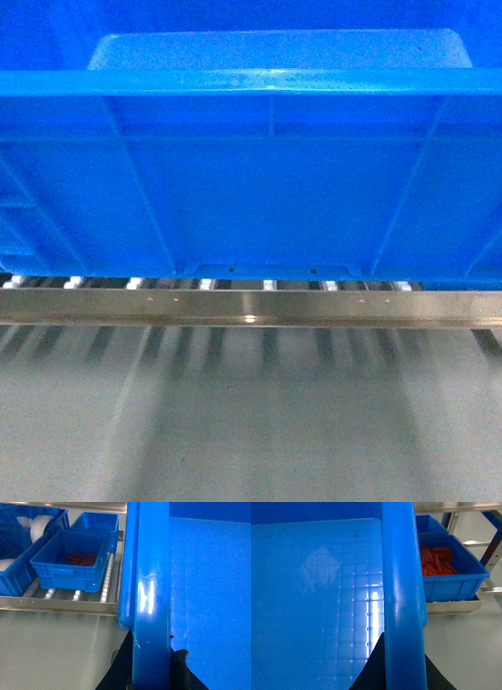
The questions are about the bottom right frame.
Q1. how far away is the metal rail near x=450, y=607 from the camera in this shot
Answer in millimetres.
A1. 857 mm or so.

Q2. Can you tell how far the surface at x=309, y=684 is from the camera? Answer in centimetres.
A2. The surface at x=309, y=684 sits about 20.7 cm away.

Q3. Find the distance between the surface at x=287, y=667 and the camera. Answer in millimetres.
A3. Somewhere near 214 mm.

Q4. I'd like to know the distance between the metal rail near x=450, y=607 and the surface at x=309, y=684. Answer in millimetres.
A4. About 813 mm apart.

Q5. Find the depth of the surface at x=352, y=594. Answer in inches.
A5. Approximately 9.3 in.

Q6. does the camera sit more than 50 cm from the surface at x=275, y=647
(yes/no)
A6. No

